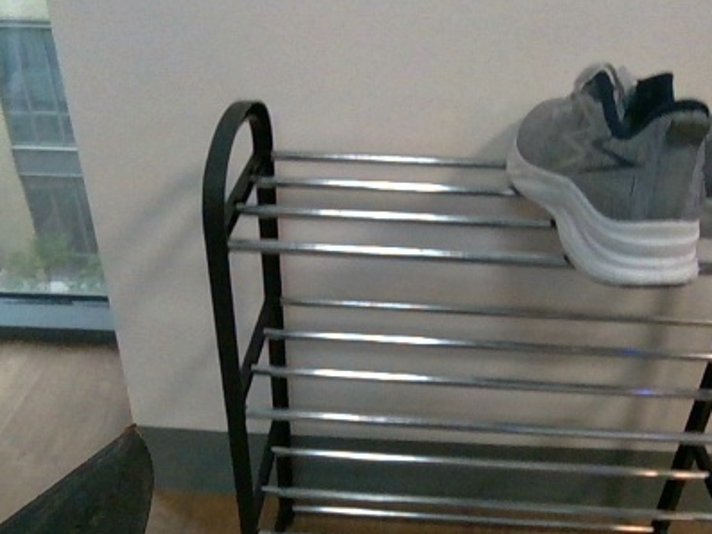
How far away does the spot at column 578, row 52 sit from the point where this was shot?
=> about 0.532 m
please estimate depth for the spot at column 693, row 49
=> about 0.525 m
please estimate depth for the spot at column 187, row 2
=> about 0.552 m
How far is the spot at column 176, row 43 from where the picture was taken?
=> about 0.568 m
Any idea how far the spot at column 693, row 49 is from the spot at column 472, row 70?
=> about 0.161 m
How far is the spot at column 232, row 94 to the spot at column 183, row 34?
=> about 0.056 m
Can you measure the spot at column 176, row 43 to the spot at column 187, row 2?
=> about 0.033 m
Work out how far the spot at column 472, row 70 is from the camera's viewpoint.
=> about 0.546 m
